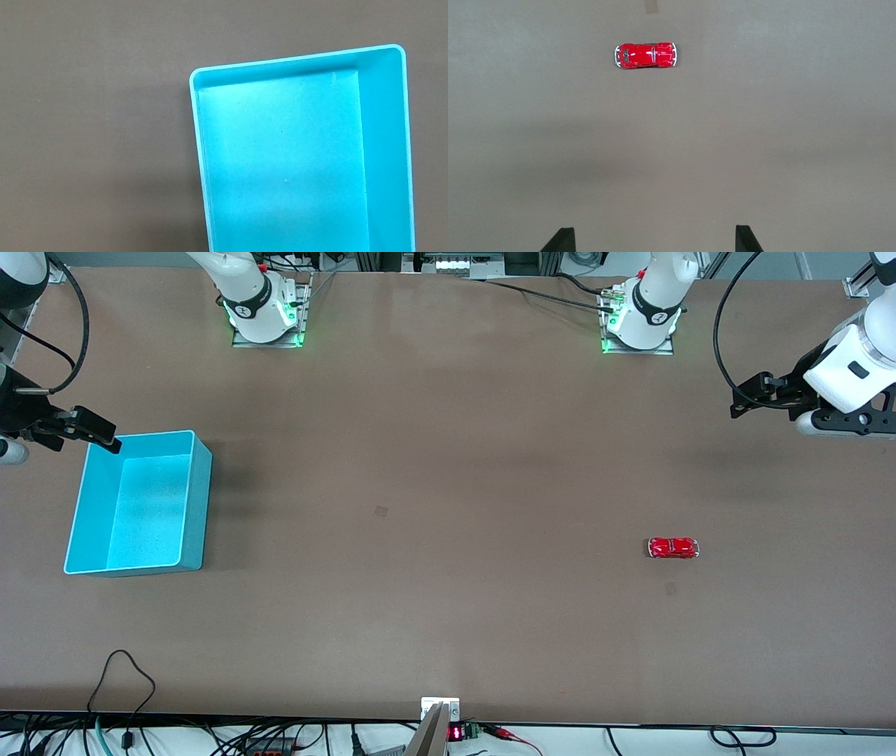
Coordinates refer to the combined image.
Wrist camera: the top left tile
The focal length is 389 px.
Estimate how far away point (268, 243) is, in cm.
56.0
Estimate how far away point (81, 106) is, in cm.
54.2
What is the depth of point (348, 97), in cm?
53.2
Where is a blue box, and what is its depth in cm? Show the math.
Location: (395, 182)
Opposite edges: (204, 201), (411, 179)
Size in pixels = sqrt((411 - 204)^2 + (201 - 179)^2) = 208 px
True size ≈ 26.1 cm
Distance = focal length * true size / size in pixels = 389 * 26.1 / 208 = 48.8 cm
